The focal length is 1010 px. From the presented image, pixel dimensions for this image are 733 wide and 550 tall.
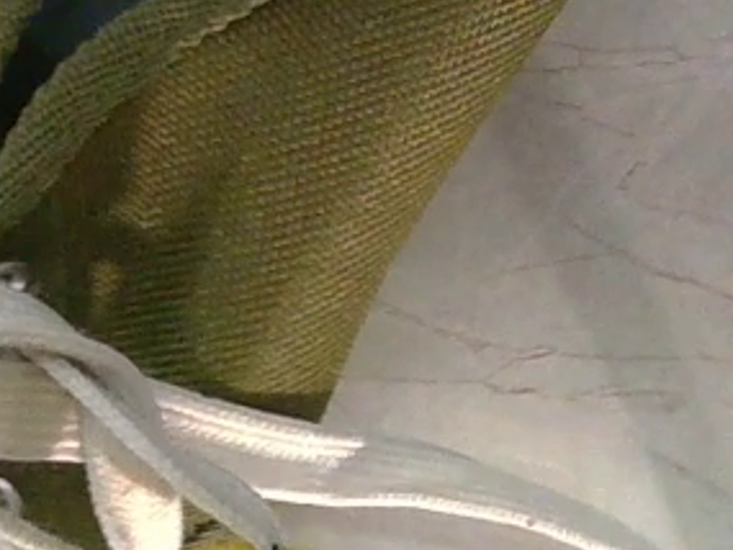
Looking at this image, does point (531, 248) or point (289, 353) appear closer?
point (289, 353)

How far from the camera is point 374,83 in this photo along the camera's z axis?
99mm

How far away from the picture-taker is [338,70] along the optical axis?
3.87 inches

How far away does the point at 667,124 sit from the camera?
14.2 cm

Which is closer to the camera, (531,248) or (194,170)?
(194,170)

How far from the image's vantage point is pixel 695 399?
0.475 feet

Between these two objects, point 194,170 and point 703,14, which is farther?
point 703,14

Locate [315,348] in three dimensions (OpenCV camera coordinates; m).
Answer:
(-0.006, 0.008, 0.109)

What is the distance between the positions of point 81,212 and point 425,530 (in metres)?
0.08

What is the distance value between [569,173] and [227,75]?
0.208ft

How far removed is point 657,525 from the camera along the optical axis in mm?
148

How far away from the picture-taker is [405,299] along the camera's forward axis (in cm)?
15.3

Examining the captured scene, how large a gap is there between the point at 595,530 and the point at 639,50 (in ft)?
0.22

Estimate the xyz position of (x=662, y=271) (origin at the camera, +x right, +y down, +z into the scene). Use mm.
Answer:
(40, -1, 144)

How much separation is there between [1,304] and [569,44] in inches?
3.51

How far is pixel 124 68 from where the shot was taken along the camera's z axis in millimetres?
97

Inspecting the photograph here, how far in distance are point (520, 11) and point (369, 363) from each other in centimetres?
6.9

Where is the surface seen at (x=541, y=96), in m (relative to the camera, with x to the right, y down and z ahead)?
(0.024, -0.025, 0.146)

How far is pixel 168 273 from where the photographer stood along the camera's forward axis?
10.4cm

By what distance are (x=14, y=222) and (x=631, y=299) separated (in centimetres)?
8.6

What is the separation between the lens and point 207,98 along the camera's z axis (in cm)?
9.9
